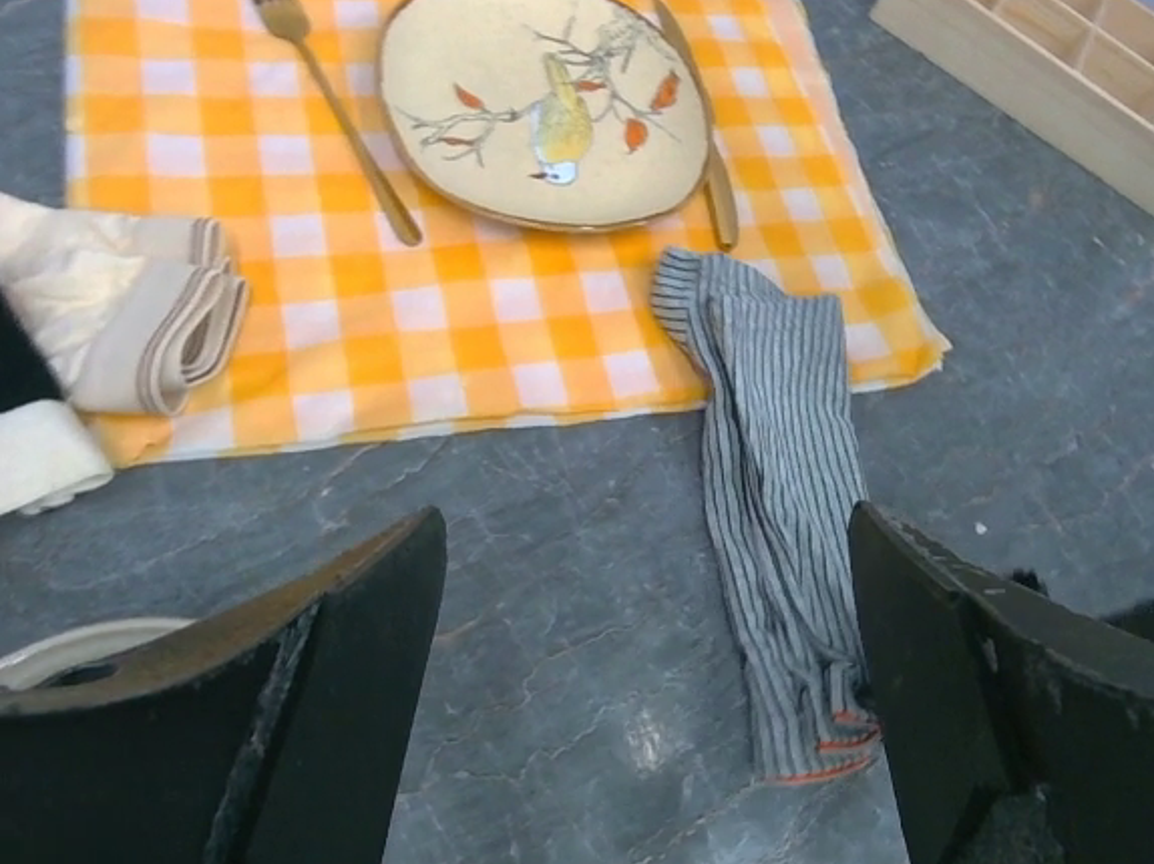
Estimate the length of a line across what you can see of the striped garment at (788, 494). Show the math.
Physical size ≈ 26.3 cm
Endpoints: (736, 261), (851, 769)
Apparent size = √((851 - 736)² + (769 - 261)²) = 521 px
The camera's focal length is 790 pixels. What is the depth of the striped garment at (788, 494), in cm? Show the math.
Depth = focal length · physical size / apparent size = 790 · 26.3 / 521 = 39.9 cm
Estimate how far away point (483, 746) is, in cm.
33.0
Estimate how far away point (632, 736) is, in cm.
34.9
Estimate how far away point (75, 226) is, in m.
0.347
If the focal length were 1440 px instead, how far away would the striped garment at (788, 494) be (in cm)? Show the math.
Depth = focal length · physical size / apparent size = 1440 · 26.3 / 521 = 72.7 cm
